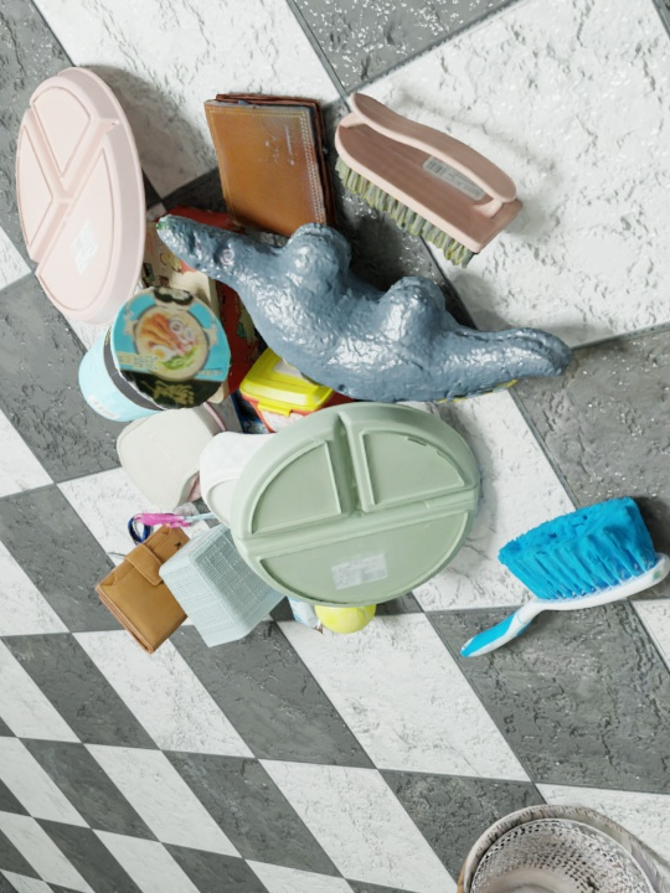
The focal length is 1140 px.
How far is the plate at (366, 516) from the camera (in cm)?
101.8
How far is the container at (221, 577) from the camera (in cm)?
131.9
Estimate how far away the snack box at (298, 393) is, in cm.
104.4
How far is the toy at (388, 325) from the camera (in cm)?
92.8
